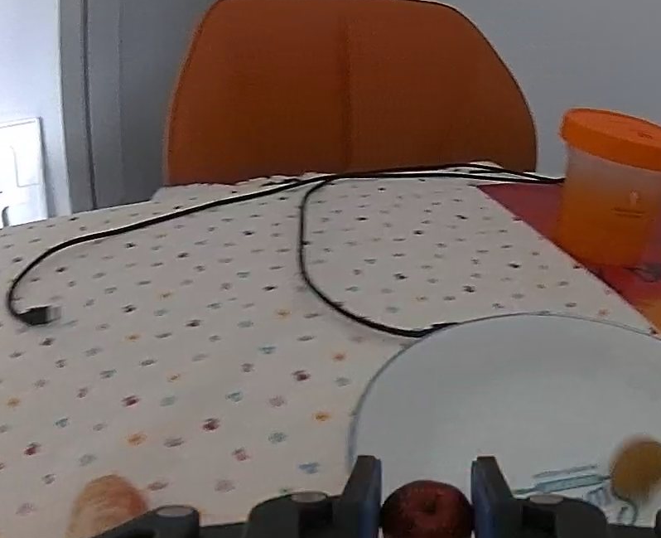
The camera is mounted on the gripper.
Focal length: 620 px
how far is it pixel (x=412, y=307) to the small dark red fruit near (x=427, y=525)

26.4 cm

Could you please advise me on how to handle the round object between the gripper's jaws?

Please hold it with gentle, even pressure so that it is neither crushed nor dropped.

Along the viewing direction, how far away is the white plate near (x=520, y=385)?

28.7 cm

Let me know the depth of the small dark red fruit near (x=427, y=525).

11.9 cm

I need to know which is nearer the camera, pixel (x=145, y=95) or the orange chair near (x=346, y=87).

the orange chair near (x=346, y=87)

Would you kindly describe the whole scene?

A gripper is holding a small dark red round object over a table covered with a speckled, light-coloured cloth. A pale plate, a loose cable and a tub with a lid are on the table. A chair stands behind it, in front of a grey background.

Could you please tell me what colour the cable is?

It is black.

